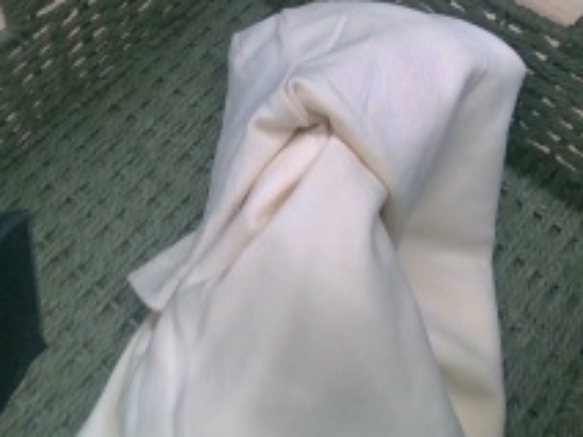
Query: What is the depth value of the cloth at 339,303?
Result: approximately 165 mm
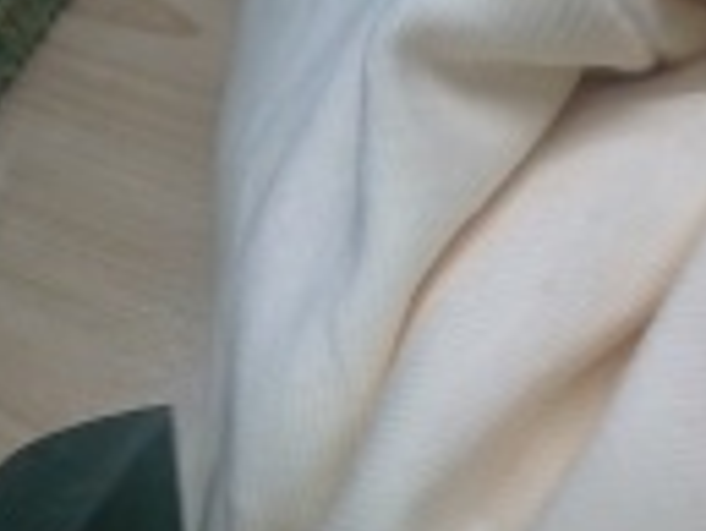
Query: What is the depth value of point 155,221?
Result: approximately 178 mm
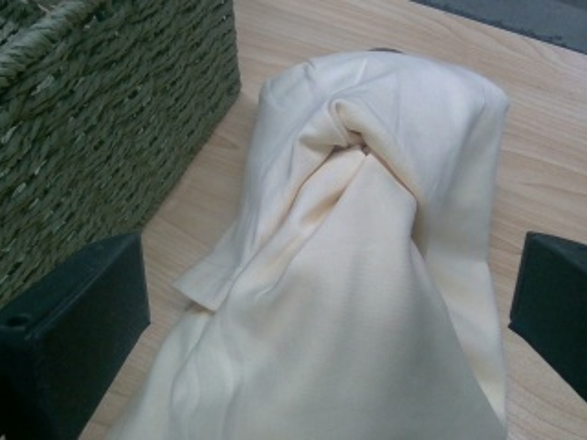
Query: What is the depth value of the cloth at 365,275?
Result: approximately 121 mm
